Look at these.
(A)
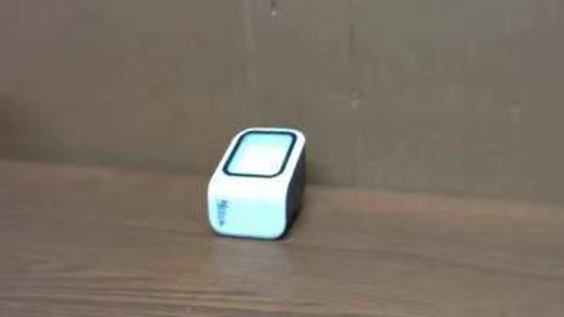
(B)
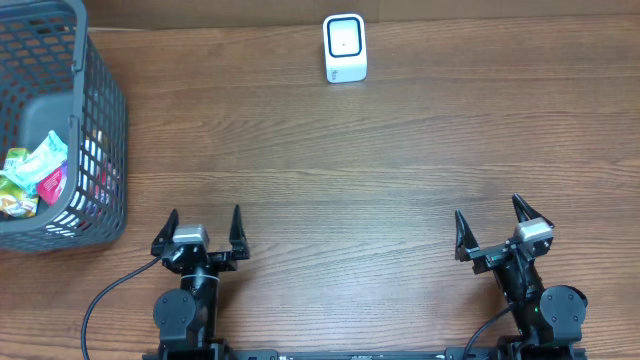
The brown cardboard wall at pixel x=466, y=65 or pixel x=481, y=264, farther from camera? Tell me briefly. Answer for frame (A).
The brown cardboard wall at pixel x=466, y=65, by depth.
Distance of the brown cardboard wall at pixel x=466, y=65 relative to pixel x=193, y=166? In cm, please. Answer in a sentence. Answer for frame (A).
They're about 41.2 cm apart.
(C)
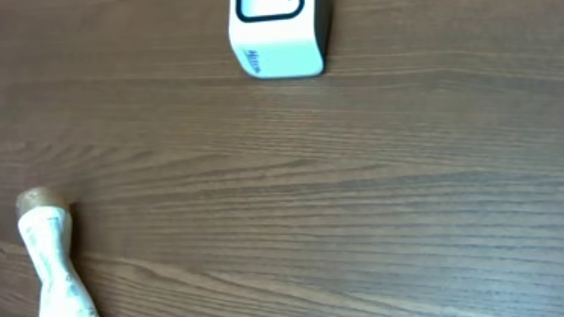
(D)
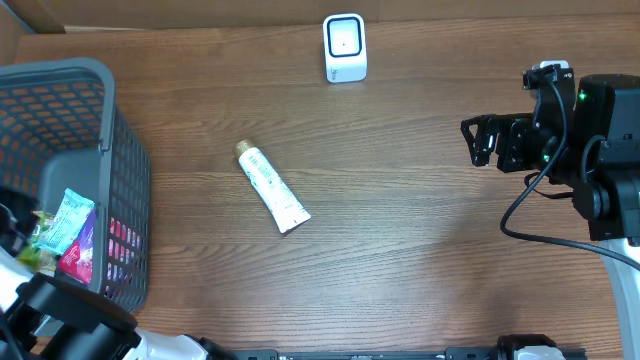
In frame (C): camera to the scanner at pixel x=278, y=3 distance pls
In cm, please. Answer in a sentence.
The depth is 48.5 cm.
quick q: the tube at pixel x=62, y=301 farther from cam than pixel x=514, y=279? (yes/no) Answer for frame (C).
yes
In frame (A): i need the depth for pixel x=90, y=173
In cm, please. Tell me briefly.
77.7 cm from the camera.
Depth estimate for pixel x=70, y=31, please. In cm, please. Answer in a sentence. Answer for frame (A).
The depth is 76.5 cm.
